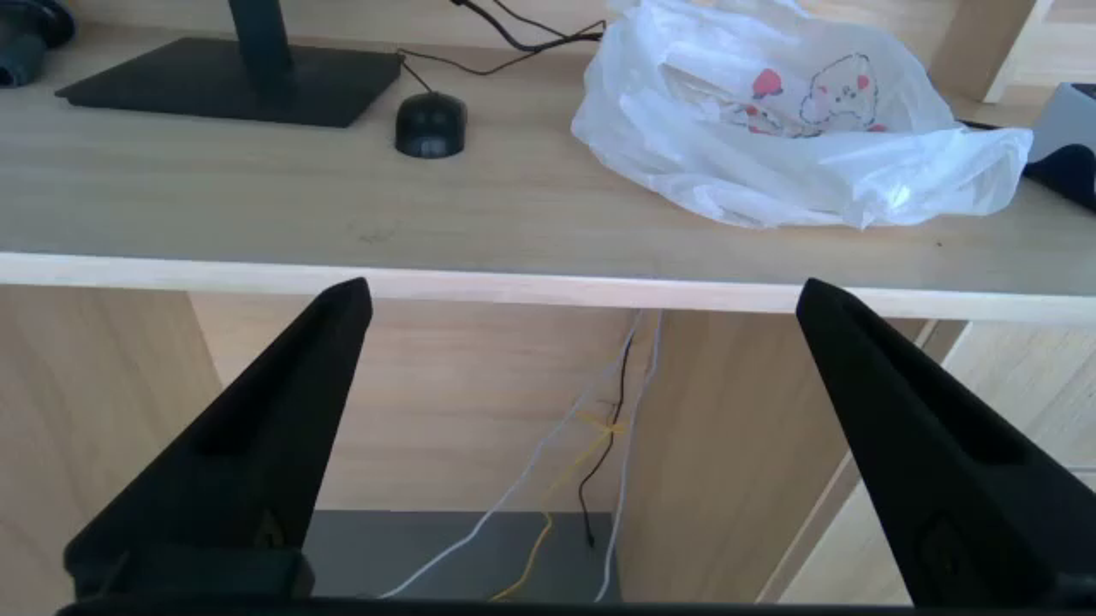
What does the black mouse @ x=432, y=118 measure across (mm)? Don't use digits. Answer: fifty millimetres
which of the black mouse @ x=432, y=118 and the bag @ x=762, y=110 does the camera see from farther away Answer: the bag
